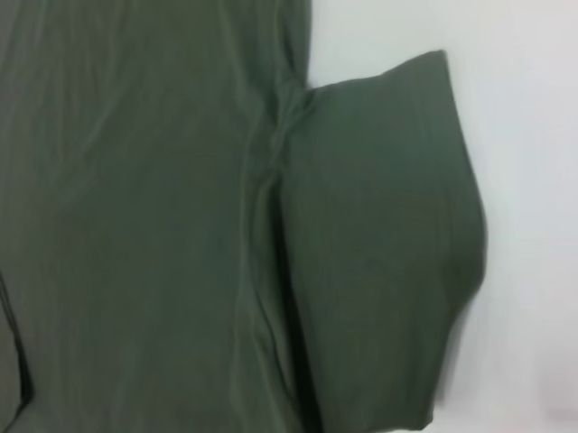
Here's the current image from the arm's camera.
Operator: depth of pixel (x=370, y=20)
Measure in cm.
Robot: 31.6
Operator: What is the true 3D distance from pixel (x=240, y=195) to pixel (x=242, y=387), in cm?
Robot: 11.6
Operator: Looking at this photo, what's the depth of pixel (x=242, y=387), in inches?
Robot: 12.7
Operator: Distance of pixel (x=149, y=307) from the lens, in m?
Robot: 0.379
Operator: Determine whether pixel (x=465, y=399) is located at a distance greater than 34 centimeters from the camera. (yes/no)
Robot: No
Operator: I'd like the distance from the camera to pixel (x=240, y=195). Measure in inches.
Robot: 13.6
